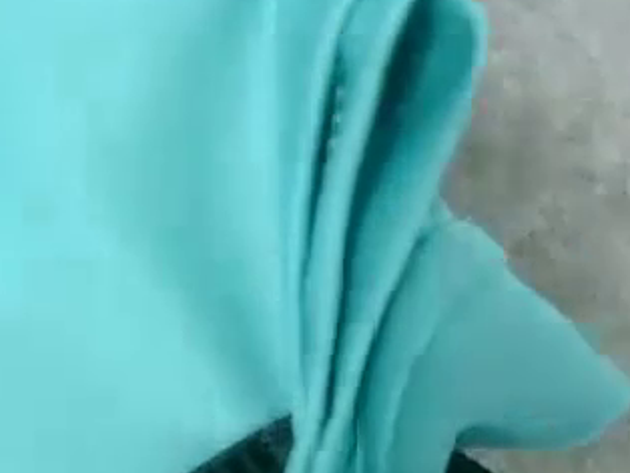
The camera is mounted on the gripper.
Between the spot at (458, 169) and the spot at (225, 359), the more distant from the lens is the spot at (458, 169).
The camera is separated from the spot at (229, 119) by 0.129 metres.
The nearer to the camera, of the spot at (219, 157) and the spot at (504, 139), is the spot at (219, 157).
The spot at (145, 323) sits 0.135 metres from the camera.
The distance separating the spot at (229, 119) and the spot at (219, 157) is roughly 0.006 metres.
The spot at (187, 65) has a depth from the camera of 0.128 metres.
From the spot at (225, 359) to the spot at (145, 323) it is 0.013 metres.
